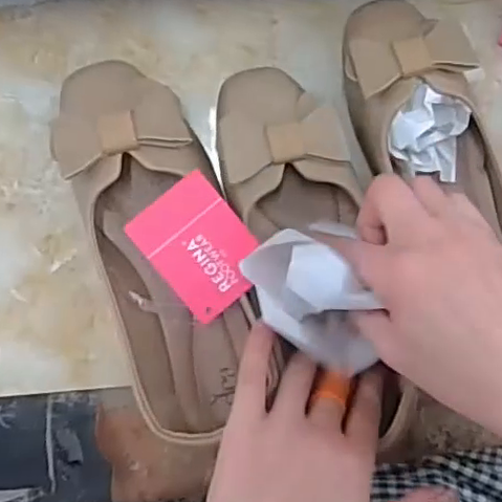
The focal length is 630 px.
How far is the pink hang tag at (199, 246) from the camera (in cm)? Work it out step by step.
Endpoints: (157, 198), (239, 299)
Physical span ≈ 7.5 cm
Span in the image = √((239 − 157)² + (299 − 198)²) = 130 px
Distance = focal length × physical span ÷ span in the image = 630 × 7.5 ÷ 130 = 36.3 cm
